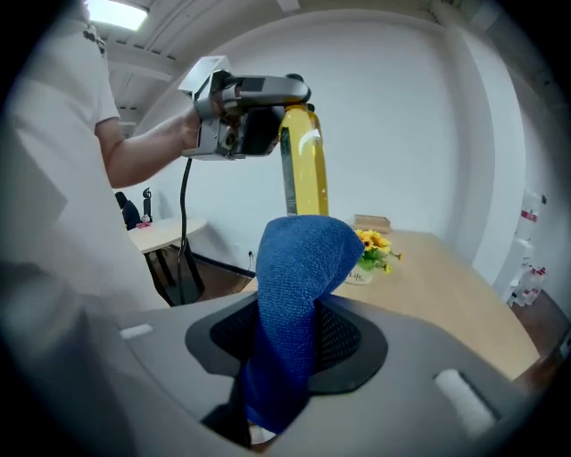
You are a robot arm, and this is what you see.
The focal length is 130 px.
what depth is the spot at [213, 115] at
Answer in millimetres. approx. 133 millimetres
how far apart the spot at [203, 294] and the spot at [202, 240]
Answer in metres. approx. 0.713 metres
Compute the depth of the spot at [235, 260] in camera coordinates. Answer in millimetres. approx. 1526 millimetres
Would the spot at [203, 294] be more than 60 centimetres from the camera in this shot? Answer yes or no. yes
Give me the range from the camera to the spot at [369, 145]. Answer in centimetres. approx. 71.9 centimetres
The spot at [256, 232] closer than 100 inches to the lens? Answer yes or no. yes
